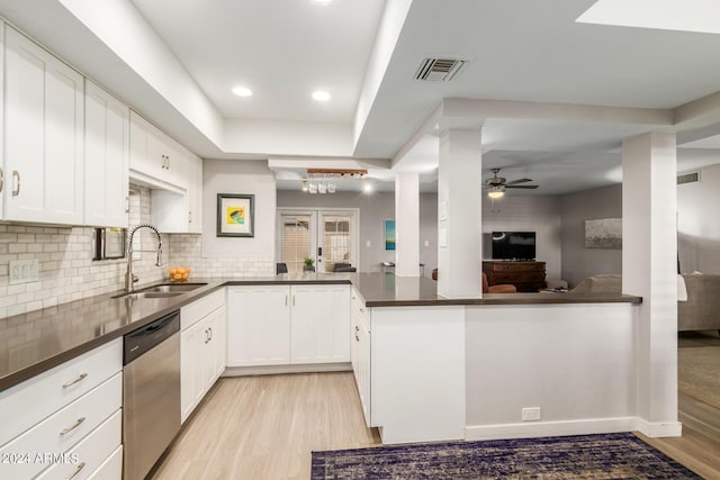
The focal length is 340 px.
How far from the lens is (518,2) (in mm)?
1266

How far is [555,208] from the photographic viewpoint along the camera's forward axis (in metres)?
7.99

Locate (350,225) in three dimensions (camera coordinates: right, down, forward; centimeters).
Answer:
(-20, -31, 718)

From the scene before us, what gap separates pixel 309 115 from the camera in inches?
132

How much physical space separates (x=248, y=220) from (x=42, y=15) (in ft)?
8.37

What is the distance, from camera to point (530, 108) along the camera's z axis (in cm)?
220

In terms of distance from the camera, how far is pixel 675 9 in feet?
4.66

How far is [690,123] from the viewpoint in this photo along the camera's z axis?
7.26 feet

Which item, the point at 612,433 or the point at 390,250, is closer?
the point at 612,433

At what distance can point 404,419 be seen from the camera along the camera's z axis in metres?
2.21

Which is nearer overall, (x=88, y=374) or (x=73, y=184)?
(x=88, y=374)

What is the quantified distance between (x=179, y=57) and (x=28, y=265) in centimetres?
160

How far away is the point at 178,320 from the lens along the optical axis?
2180 millimetres

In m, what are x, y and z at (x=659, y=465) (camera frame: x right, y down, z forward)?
(1.80, 1.36, 2.01)

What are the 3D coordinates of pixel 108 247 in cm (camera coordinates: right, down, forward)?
(-188, 6, 251)

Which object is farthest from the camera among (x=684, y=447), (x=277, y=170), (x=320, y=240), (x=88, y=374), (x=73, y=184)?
(x=320, y=240)

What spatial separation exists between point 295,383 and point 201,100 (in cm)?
266

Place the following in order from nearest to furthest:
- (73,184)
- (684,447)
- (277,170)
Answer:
(73,184)
(684,447)
(277,170)

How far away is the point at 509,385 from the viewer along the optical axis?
2309 mm

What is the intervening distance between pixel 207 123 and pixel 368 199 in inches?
176

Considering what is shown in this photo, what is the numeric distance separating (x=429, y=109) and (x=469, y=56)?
655mm

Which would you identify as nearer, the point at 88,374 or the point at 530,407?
the point at 88,374

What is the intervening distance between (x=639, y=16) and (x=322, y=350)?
3.25 meters
